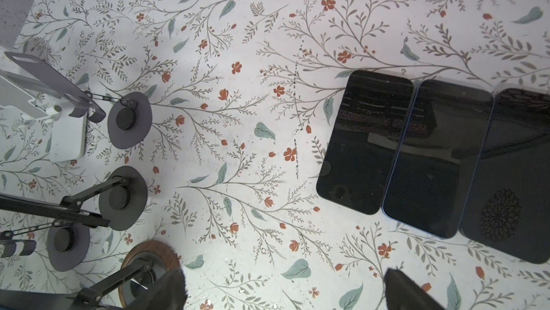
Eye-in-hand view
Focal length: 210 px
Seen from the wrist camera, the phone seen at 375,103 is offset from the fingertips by 0.10 m right.
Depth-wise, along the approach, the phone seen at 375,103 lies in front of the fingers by 0.18 m.
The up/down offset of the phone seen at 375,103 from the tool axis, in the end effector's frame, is 0.03 m up.
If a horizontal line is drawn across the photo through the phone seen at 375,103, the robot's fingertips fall below it.
